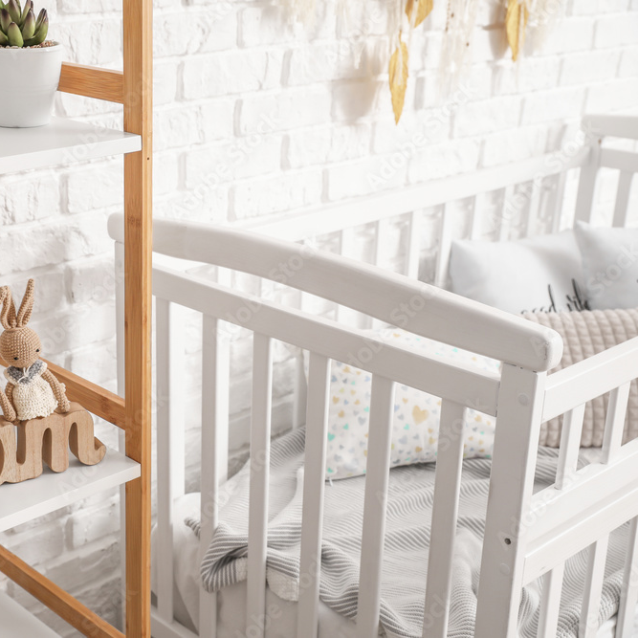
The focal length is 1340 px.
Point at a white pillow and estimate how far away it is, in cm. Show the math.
Position in the image: (403, 415)
Opposite edges: (330, 429), (496, 371)
Span in pixels = sqrt((496 - 330)^2 + (429 - 371)^2) = 176 px
Real span: about 26.9 cm
Depth = focal length * real span / span in pixels = 1340 * 26.9 / 176 = 204.8 cm
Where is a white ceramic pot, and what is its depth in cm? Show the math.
Position in the image: (19, 83)
Opposite edges: (6, 49), (36, 125)
Span in pixels = sqrt((36 - 6)^2 + (125 - 49)^2) = 82 px
Real span: about 8.9 cm
Depth = focal length * real span / span in pixels = 1340 * 8.9 / 82 = 145.4 cm
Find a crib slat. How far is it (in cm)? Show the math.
Position in the image: (166, 448)
Opposite edges: (166, 620), (169, 304)
Span in pixels = sqrt((169 - 166)^2 + (620 - 304)^2) = 316 px
Real span: about 44.7 cm
Depth = focal length * real span / span in pixels = 1340 * 44.7 / 316 = 189.6 cm
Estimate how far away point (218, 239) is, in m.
1.733
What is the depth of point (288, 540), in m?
1.864
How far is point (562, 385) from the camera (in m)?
1.498
